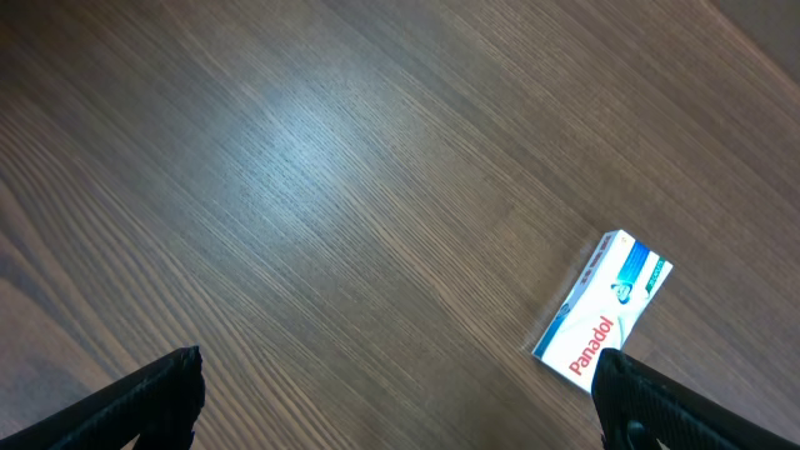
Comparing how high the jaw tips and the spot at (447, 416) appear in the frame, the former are higher.
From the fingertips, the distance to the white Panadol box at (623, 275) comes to 27 centimetres.
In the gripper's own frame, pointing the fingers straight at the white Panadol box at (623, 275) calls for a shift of 17 centimetres right and 10 centimetres down.
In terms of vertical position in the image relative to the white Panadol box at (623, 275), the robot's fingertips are further down.
